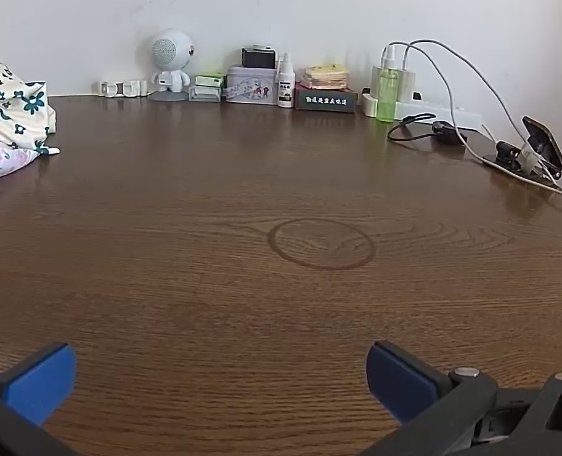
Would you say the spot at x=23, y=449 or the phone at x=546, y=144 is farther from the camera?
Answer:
phone at x=546, y=144
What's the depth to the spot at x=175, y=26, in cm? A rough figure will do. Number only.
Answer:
82
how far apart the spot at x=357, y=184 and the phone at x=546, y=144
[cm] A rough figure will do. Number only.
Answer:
32
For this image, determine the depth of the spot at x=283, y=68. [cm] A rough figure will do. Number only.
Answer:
78
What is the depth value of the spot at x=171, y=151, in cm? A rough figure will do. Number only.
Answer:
51
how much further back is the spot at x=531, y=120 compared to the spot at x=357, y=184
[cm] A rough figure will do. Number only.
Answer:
12
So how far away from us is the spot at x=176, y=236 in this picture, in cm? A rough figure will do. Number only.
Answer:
33
